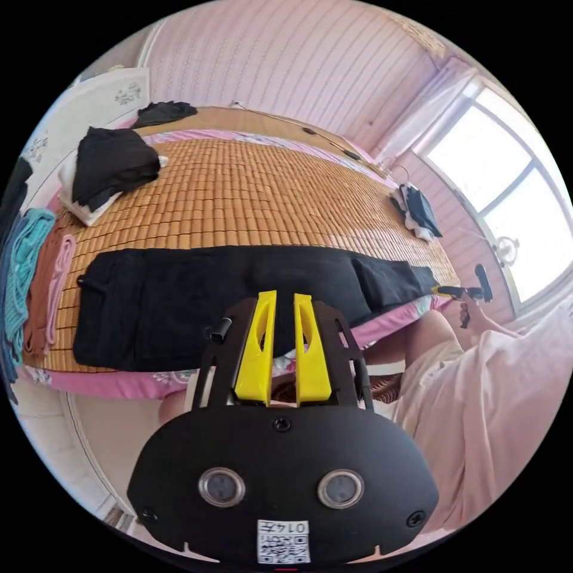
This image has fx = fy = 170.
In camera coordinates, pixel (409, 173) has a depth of 52 inches.
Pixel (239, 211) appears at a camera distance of 14 inches.
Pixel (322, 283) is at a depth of 13 inches.
